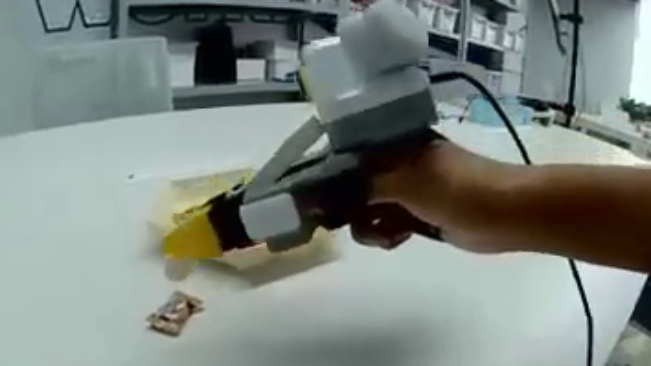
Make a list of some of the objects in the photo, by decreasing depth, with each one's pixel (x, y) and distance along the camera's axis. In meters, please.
1. white storage bin: [445, 21]; 2.976 m
2. white storage bin: [249, 70]; 2.708 m
3. light blue container: [480, 113]; 1.278 m
4. white office chair: [74, 83]; 1.013 m

